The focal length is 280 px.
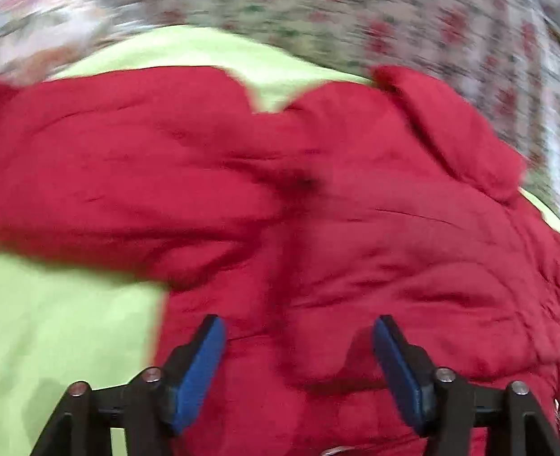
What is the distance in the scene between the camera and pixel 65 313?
11.4cm

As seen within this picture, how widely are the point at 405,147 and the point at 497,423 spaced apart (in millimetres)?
209

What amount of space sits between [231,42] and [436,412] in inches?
13.99

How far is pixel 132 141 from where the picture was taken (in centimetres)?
14.3

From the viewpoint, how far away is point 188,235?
0.130 metres

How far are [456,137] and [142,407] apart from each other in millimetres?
318

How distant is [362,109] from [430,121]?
8.6 cm

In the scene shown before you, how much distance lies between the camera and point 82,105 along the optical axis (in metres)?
0.155

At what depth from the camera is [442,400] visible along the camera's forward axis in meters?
0.056

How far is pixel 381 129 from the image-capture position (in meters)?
0.198

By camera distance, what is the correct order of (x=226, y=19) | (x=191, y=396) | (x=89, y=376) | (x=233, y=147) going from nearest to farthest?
(x=191, y=396)
(x=89, y=376)
(x=233, y=147)
(x=226, y=19)

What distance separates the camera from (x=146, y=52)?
0.711 ft

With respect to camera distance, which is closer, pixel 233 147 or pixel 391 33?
pixel 233 147

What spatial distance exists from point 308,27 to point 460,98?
195 mm

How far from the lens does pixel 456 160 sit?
235 millimetres

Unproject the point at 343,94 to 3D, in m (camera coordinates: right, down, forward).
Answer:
(0.049, -0.109, 0.203)

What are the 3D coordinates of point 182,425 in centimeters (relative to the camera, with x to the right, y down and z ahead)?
(-2.9, 5.5, 6.1)

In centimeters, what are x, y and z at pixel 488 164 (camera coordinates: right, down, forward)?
(23.8, -7.9, 24.8)

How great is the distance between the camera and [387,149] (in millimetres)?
194

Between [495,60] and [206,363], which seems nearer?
[206,363]

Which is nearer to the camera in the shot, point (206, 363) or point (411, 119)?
point (206, 363)

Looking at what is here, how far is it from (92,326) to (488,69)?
47.5 cm

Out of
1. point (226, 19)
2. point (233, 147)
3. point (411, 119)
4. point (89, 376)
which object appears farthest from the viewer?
point (226, 19)
